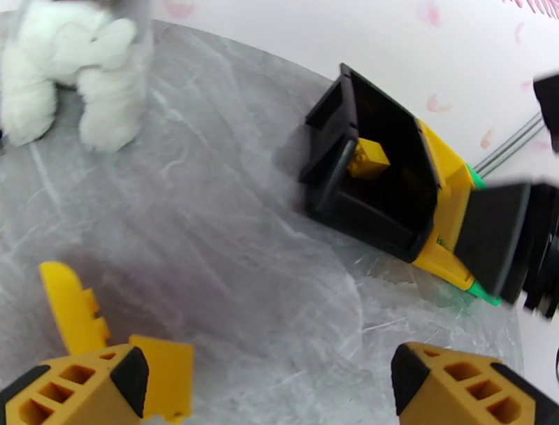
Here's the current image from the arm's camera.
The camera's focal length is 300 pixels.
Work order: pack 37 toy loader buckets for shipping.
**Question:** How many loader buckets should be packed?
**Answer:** 37 buckets

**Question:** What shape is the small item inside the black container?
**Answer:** Roughly a cube.

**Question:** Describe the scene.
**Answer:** A grey marbled surface holds a fluffy white item at the upper left and some yellow pieces at the lower left. On the right is a black open container with a small yellow block inside, attached to yellow and green parts. Two yellow-orange gripper fingers with black edges show at the bottom.

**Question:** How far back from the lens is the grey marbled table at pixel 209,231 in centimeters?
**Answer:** Depth: 20.2 cm.

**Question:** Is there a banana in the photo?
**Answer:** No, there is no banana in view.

